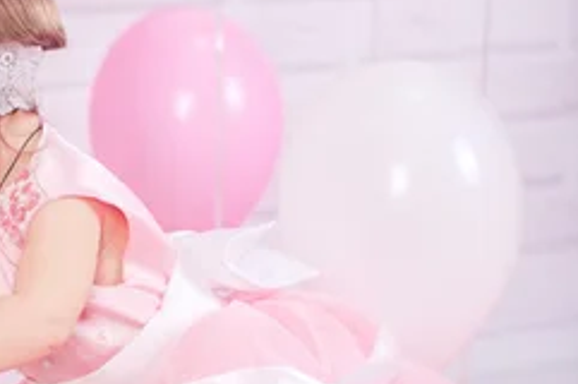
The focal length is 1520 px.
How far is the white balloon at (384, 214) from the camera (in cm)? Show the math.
Edges: (430, 63), (430, 364)
Actual size ≈ 32.8 cm
Apparent size = 364 − 63 = 301 px
Depth = focal length × actual size ÷ apparent size = 1520 × 32.8 ÷ 301 = 165.6 cm
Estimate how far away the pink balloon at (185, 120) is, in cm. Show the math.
Edges: (185, 9), (185, 230)
Actual size ≈ 27.5 cm
Apparent size = 230 − 9 = 221 px
Depth = focal length × actual size ÷ apparent size = 1520 × 27.5 ÷ 221 = 189.1 cm
